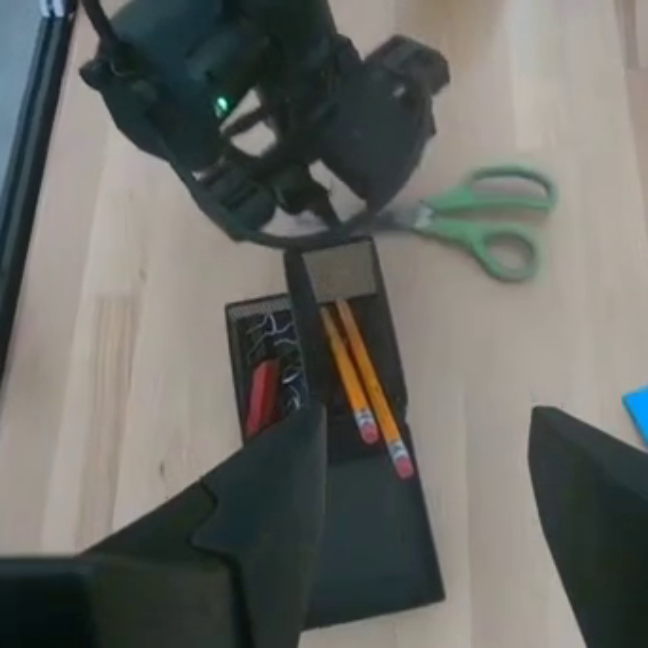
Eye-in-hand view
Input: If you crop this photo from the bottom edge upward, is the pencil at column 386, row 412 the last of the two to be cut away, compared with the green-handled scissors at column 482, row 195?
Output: No.
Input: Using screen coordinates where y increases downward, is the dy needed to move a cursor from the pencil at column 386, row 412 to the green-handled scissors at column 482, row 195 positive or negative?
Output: Negative.
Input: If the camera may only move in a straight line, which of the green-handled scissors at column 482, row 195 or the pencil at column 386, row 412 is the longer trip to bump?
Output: The green-handled scissors.
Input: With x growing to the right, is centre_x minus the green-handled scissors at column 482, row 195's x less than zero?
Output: Yes.
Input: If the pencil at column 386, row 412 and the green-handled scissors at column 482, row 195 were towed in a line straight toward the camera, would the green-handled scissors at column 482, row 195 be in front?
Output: No.
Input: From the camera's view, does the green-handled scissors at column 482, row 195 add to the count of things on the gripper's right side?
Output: Yes.
